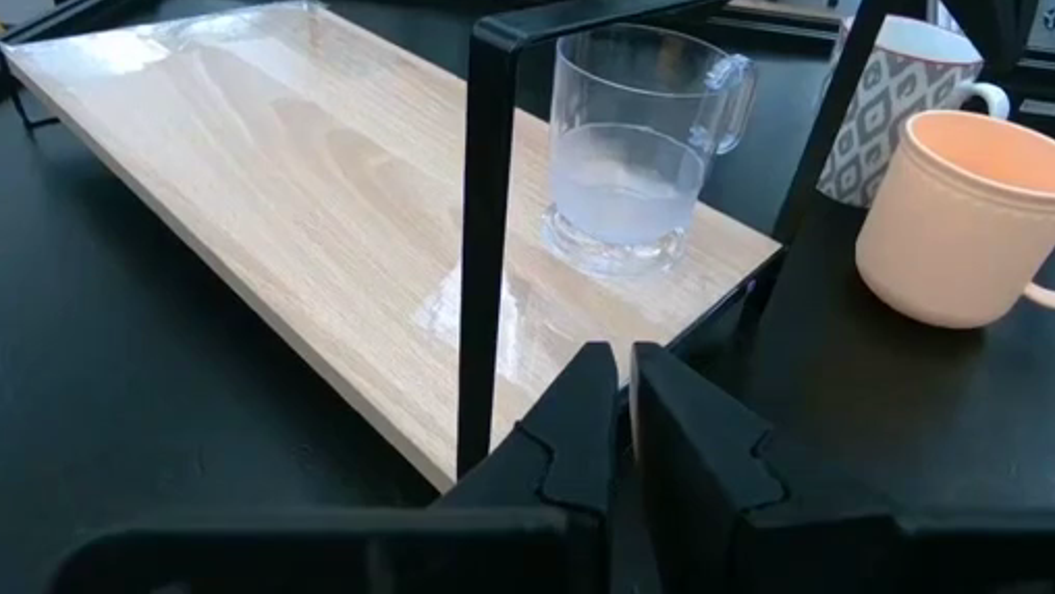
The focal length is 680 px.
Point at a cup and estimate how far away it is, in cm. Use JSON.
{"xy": [661, 98], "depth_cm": 23.7}
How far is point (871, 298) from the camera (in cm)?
37.4
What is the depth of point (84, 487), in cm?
23.8
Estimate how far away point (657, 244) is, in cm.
28.6
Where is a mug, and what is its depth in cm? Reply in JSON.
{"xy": [987, 187], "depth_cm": 29.6}
